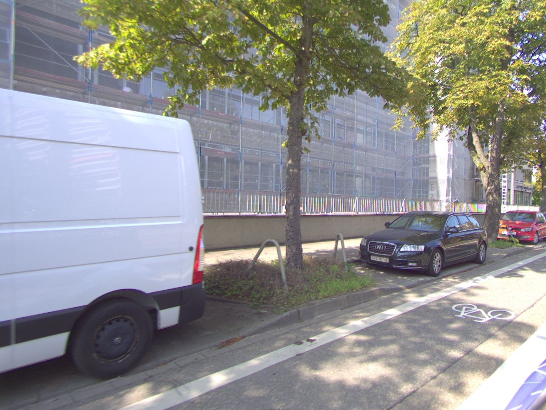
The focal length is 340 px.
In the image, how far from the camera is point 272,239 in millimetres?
5457

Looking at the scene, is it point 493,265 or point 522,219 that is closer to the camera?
point 493,265

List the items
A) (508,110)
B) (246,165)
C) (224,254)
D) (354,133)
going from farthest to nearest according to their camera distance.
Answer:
(354,133) → (246,165) → (508,110) → (224,254)

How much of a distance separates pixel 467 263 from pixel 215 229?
698cm

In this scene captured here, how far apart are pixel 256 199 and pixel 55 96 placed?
7.89 meters

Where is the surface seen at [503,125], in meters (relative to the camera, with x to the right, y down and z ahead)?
(8.49, -2.81, 12.43)

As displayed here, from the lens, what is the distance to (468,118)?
13.5 m

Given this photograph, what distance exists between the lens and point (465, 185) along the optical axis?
108 feet

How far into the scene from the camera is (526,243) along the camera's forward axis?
48.5ft

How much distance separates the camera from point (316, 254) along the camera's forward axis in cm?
934

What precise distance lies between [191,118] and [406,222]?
7.05m

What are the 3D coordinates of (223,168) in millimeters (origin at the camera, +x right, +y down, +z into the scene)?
(-2688, -1904, 18310)

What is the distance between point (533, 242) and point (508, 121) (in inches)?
225

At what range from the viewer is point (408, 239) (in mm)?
7601

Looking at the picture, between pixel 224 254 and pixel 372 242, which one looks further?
pixel 224 254

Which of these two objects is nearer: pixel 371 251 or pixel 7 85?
pixel 7 85

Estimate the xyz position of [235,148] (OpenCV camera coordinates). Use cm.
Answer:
(-209, -300, 1882)

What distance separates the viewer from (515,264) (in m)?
9.30

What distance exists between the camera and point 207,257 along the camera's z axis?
838cm

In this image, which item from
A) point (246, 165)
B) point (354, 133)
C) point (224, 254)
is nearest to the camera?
point (224, 254)

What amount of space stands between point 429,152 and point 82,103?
107 feet

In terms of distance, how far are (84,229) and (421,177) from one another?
108 feet

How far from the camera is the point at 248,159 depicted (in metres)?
19.5
